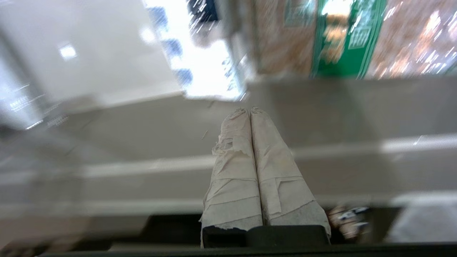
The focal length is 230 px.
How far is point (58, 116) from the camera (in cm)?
47.8
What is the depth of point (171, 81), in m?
0.381
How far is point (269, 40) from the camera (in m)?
0.282
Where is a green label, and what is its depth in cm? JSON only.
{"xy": [350, 18], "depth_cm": 25.0}
